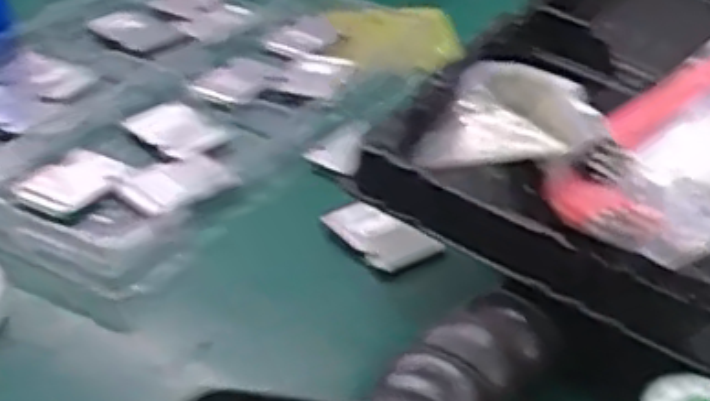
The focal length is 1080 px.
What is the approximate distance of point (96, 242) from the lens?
2.658ft

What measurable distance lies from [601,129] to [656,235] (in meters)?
0.105

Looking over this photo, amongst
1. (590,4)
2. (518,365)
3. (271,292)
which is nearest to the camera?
(518,365)

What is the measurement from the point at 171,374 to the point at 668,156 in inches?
13.19

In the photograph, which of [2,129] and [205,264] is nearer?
[205,264]

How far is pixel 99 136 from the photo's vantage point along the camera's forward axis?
2.994ft

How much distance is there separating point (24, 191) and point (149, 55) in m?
0.244

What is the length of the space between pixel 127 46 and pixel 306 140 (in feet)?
0.905

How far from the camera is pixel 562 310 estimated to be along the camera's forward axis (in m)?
0.633

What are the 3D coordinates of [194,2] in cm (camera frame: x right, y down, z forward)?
(-16.8, -20.8, 115.0)

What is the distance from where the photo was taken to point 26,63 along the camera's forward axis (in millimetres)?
1026

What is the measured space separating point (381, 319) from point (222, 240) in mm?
145

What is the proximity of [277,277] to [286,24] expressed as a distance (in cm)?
38.1

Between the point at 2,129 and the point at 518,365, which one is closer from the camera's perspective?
the point at 518,365

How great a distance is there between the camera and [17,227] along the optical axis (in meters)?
0.832

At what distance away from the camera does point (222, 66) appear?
1.056 meters

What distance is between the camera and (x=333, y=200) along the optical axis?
85.2 cm

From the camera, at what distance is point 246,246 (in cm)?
82.0

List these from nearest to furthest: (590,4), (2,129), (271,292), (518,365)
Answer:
(518,365) → (271,292) → (590,4) → (2,129)

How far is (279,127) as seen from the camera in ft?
3.111

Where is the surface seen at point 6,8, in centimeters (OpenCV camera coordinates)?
(-34.4, -19.0, 108.9)

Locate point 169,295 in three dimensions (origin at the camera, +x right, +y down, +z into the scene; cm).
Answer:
(-13.5, 6.9, 79.5)
